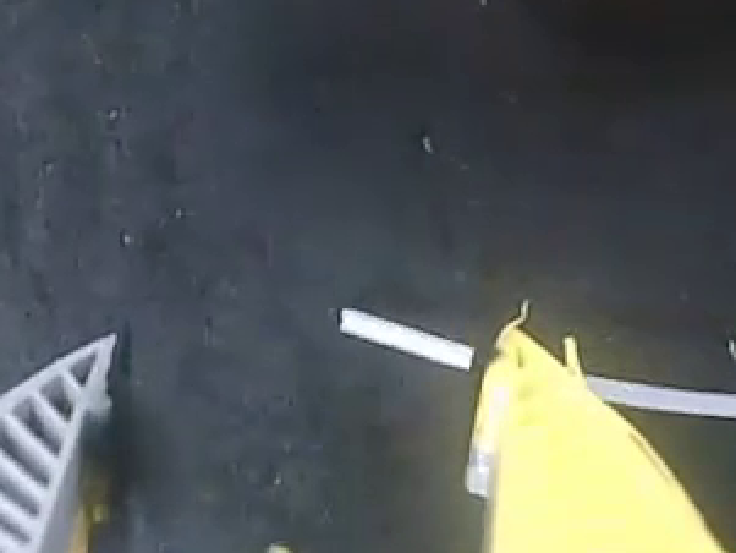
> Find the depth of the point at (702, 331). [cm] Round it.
About 18 cm
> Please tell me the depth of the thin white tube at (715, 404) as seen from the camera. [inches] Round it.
About 7 in
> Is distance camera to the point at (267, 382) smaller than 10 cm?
No
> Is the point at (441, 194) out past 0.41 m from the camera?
No
